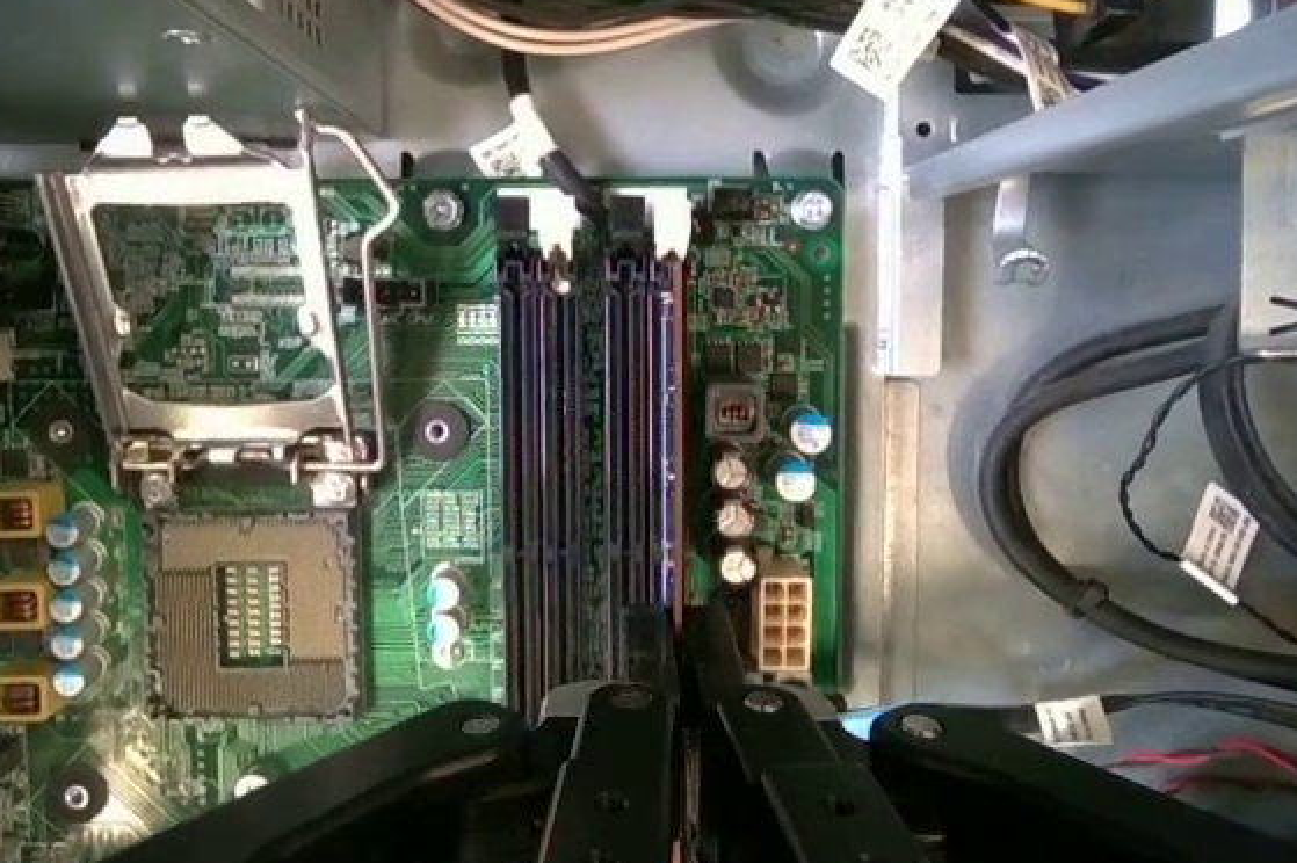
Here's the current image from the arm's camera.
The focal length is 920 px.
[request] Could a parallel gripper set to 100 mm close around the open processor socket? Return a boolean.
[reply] true
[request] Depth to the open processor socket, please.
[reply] around 183 mm
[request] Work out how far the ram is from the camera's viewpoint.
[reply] around 167 mm
